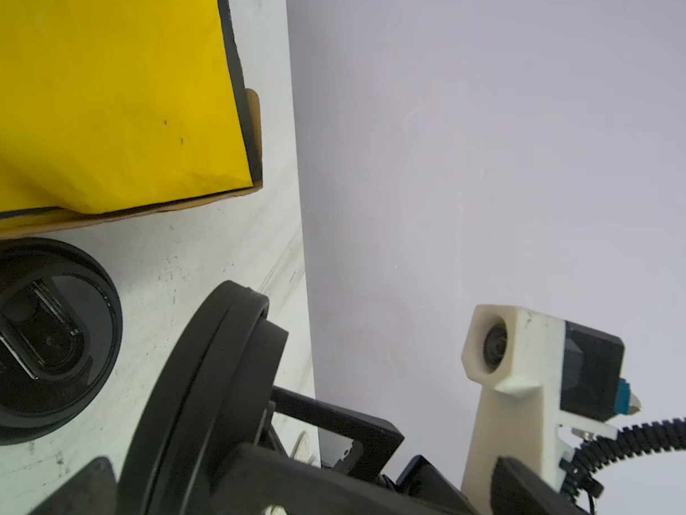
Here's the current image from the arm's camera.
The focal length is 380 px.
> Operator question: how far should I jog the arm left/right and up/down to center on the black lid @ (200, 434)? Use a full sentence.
The in-plane displacement between the gripper axis and the black lid @ (200, 434) amounts to 2.8 centimeters left and 0.3 centimeters up.
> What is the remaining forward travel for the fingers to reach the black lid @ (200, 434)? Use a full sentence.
The along-axis distance from the fingertips to the black lid @ (200, 434) works out to 1.1 centimeters.
